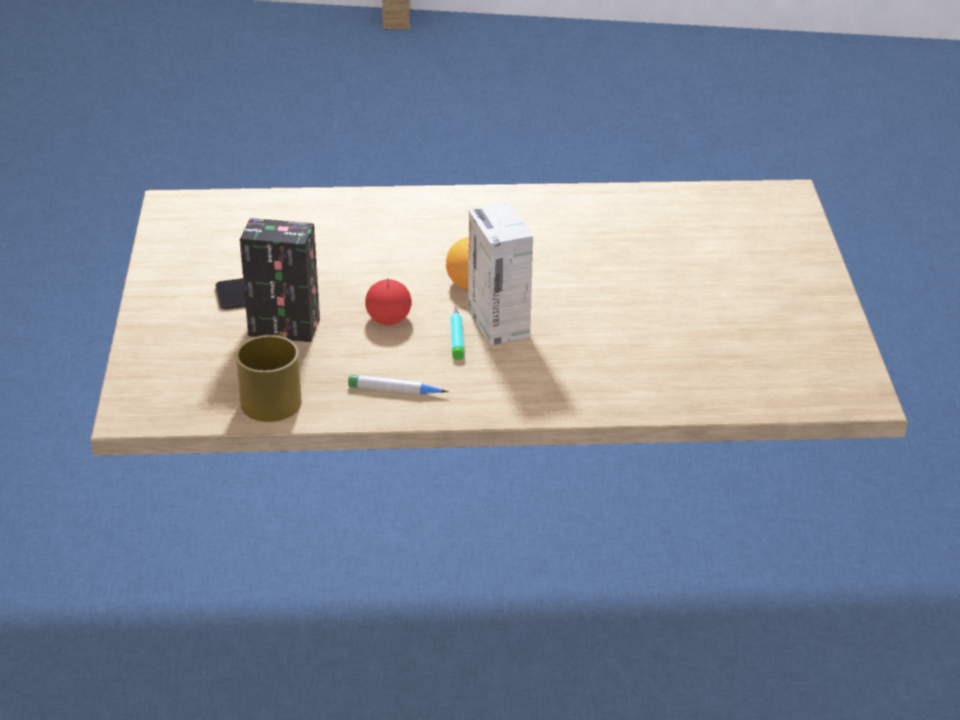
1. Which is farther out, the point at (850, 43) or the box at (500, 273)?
The point at (850, 43).
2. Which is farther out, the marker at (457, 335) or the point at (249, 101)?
The point at (249, 101).
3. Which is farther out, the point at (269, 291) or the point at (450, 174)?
The point at (450, 174).
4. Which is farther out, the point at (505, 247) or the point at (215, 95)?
The point at (215, 95).
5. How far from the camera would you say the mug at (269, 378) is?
220 centimeters.
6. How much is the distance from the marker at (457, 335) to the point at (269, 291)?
27 centimeters.
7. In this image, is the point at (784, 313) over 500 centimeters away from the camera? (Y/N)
N.
